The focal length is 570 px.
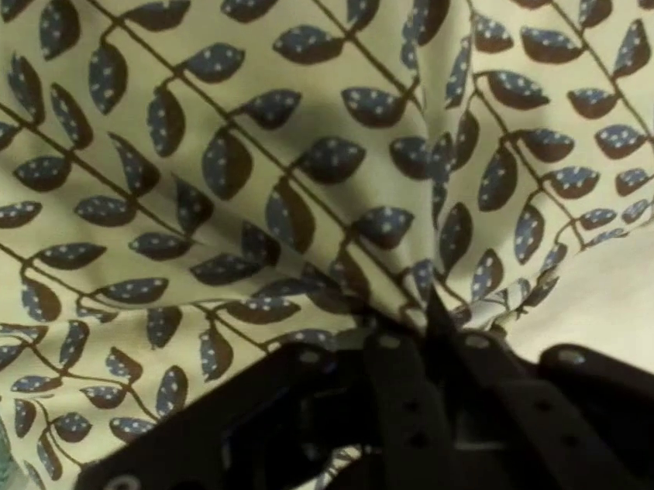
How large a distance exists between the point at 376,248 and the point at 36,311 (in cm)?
11.0

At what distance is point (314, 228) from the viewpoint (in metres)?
0.137

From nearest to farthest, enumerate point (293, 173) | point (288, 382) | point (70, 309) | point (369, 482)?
point (369, 482) < point (288, 382) < point (293, 173) < point (70, 309)

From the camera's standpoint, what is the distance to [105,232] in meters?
0.159

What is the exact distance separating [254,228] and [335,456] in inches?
2.29

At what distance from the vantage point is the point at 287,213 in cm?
13.8

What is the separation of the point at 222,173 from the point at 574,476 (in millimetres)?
98

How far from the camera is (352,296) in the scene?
0.472 feet

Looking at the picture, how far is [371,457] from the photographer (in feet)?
0.298

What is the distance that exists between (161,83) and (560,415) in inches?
4.31

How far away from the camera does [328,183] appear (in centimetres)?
13.3

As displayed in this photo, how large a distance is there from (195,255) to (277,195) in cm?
3.6

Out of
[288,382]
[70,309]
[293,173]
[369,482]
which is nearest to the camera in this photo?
[369,482]

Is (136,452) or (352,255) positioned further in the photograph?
(352,255)

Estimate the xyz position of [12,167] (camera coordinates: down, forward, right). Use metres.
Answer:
(-0.022, 0.154, -0.088)

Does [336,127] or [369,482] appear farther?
[336,127]

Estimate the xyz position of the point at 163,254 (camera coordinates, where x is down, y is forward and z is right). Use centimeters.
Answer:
(0.3, 15.9, -4.7)

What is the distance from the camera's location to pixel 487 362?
120 millimetres

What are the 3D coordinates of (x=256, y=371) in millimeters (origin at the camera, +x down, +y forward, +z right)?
(26, 113, -14)

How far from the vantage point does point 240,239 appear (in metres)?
0.150

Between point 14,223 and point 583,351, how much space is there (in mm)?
151

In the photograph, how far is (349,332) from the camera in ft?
0.511
